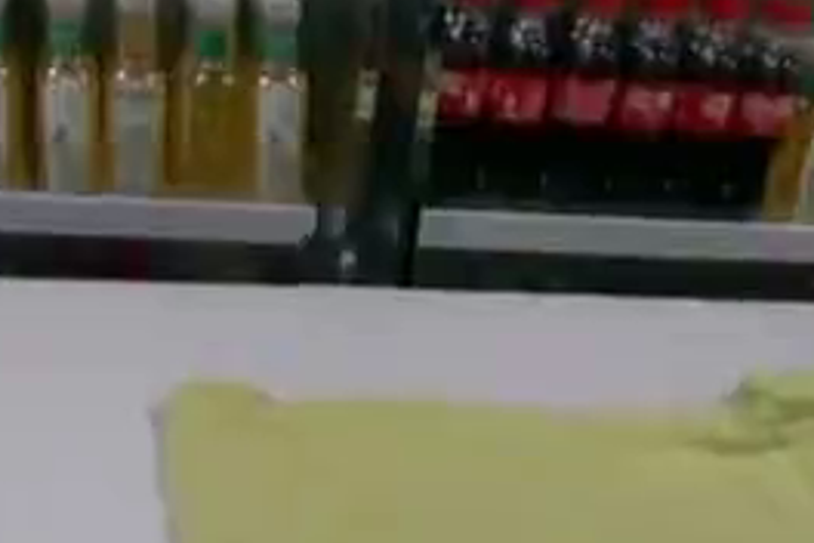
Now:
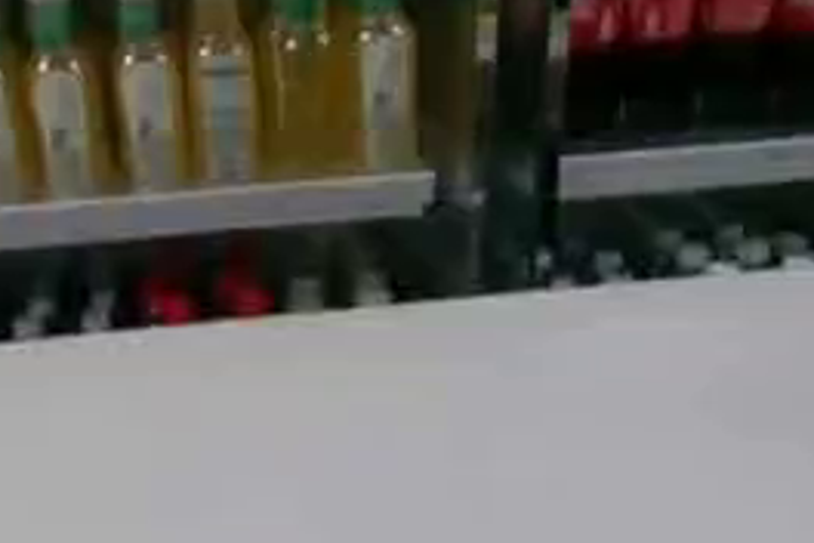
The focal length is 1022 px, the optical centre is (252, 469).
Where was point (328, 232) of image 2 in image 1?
[217, 249]
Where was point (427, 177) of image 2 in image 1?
[308, 211]
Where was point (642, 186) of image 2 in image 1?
[493, 243]
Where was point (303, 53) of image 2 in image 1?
[209, 89]
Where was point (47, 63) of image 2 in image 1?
out of view
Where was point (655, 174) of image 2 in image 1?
[503, 234]
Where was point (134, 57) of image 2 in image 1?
[57, 70]
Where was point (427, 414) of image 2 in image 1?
[263, 359]
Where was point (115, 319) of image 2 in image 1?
hidden
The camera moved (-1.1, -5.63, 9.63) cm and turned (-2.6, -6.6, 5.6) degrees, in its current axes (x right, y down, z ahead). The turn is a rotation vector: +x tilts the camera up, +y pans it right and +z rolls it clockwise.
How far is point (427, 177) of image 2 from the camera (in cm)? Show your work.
Same point in image 1: (308, 211)
Lens distortion: small
Without the rotation = (308, 211) rotated by (2.6, 6.6, -5.6) degrees = (400, 148)
Shift in y = 148 − 177 = -29 px
Pixels from centre = 148 − 469 = -321 px
Depth = (focal length × move down − pixels from centre × move ahead) ÷ shift = (1022 × (-5.63) − (-321) × 9.63) ÷ (-29) = (-5753.86 − (-3091.23)) ÷ (-29) = -2662.63 ÷ (-29) = 91.8 cm
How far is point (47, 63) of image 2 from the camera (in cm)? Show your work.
Same point in image 1: out of view, so can't triangulate
Depth ≈ 89.2 cm
